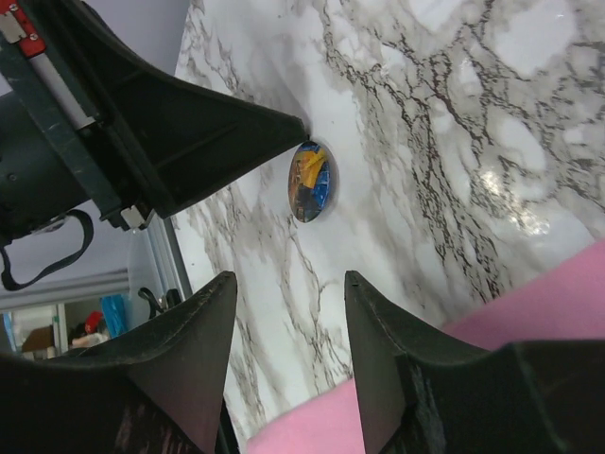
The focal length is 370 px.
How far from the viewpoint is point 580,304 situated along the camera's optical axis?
0.104 m

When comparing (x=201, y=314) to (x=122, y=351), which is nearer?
(x=122, y=351)

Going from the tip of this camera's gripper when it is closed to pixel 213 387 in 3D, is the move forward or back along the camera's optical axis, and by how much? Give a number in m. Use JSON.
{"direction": "back", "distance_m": 0.043}

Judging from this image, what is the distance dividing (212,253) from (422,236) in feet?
0.780

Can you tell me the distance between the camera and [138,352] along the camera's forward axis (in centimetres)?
7.0

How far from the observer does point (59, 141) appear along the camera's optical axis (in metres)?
0.145

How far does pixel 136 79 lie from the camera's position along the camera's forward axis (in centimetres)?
16.3

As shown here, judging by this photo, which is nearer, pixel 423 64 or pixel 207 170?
pixel 423 64

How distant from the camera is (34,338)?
188.9cm

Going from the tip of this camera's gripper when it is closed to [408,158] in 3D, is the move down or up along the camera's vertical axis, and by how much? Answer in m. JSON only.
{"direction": "up", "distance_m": 0.048}

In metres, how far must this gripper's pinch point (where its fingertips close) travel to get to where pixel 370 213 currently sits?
0.051

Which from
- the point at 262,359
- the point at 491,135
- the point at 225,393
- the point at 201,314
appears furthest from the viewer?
the point at 225,393

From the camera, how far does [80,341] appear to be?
1.850 metres

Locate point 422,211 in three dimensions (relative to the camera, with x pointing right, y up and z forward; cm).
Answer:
(4.7, 0.7, 14.8)

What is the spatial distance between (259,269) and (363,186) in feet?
0.400

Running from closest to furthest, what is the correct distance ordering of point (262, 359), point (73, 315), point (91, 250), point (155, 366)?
point (155, 366), point (262, 359), point (91, 250), point (73, 315)

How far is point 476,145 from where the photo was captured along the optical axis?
0.417 ft

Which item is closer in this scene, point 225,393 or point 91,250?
point 225,393

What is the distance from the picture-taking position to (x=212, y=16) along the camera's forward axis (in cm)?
30.1

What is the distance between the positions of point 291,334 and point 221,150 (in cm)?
12.4

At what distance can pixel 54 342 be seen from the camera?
1898mm

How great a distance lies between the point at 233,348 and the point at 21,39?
0.258 metres

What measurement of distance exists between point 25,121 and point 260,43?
0.146 m

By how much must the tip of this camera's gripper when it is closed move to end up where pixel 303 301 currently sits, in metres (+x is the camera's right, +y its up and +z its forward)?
(0.005, -0.024, 0.076)

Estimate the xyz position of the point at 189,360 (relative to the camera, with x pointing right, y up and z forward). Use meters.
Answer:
(-0.027, -0.030, 0.085)

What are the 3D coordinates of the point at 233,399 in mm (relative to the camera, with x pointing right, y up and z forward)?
(-64, -153, 331)

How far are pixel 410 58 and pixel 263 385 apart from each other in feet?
0.792
